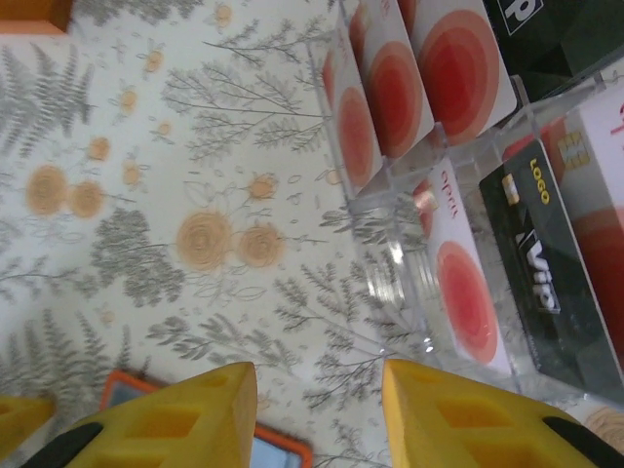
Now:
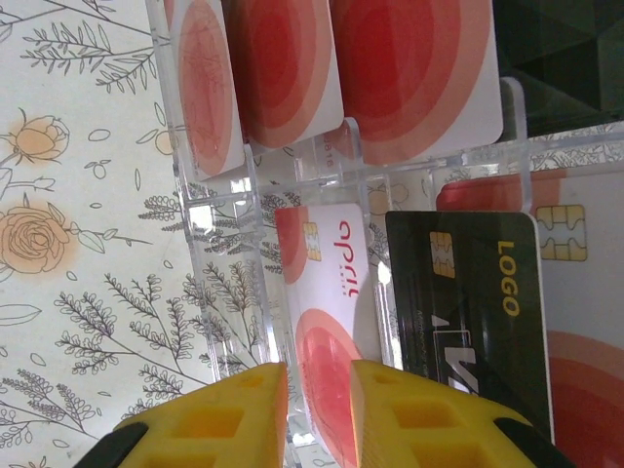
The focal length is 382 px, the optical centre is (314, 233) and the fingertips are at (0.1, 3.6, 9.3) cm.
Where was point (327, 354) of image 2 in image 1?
[456, 273]
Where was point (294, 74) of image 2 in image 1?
[405, 110]
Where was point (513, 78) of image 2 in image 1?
[517, 74]
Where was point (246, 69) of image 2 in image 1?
[378, 117]
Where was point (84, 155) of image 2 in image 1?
[286, 192]
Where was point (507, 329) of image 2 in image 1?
[548, 213]
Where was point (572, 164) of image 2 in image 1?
[569, 110]
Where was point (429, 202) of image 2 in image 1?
[499, 163]
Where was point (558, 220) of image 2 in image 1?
[569, 144]
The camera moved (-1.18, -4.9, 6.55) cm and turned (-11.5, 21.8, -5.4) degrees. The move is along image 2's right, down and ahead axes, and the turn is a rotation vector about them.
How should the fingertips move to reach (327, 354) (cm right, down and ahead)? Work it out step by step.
Match in image 1: (456, 273)
Lens distortion: small
With the camera's turn undone = (456, 273) rotated by (11.5, -21.8, 5.4) degrees = (304, 201)
Parallax in y = 201 − 354 = -153 px
Pixels from centre = 201 − 233 = -32 px
Depth = (focal length × move down − pixels from centre × move ahead) / parallax = (382 × (-4.9) − (-32) × 6.55) / (-153) = (-1871.8 − (-209.6)) / (-153) = -1662.2 / (-153) = 10.9 cm
Right of the camera = (x − centre x) × depth / focal length = (327 − 314) × 10.9 / 382 = 0.4 cm
Down from the camera = (y − centre y) × depth / focal length = (354 − 233) × 10.9 / 382 = 3.5 cm
From the fingertips = (right, down, depth) − fingertips = (0.4, 3.5, 10.9) − (0.1, 3.6, 9.3) = (0.3, -0.1, 1.6) cm
Would the fingertips close on that exact spot? maybe
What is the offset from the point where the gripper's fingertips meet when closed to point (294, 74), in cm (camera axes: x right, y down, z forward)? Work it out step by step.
Match in image 1: (405, 110)
Lens distortion: small
With the camera's turn undone = (405, 110) rotated by (11.5, -21.8, 5.4) degrees = (275, 25)
Parallax in y = 25 − 74 = -49 px
Pixels from centre = 25 − 233 = -208 px
Depth = (focal length × move down − pixels from centre × move ahead) / parallax = (382 × (-4.9) − (-208) × 6.55) / (-49) = (-1871.8 − (-1362.4)) / (-49) = -509.4 / (-49) = 10.4 cm
Right of the camera = (x − centre x) × depth / focal length = (294 − 314) × 10.4 / 382 = -0.5 cm
Down from the camera = (y − centre y) × depth / focal length = (74 − 233) × 10.4 / 382 = -4.3 cm
From the fingertips = (right, down, depth) − fingertips = (-0.5, -4.3, 10.4) − (0.1, 3.6, 9.3) = (-0.6, -7.9, 1.1) cm
Would the fingertips close on that exact spot? no
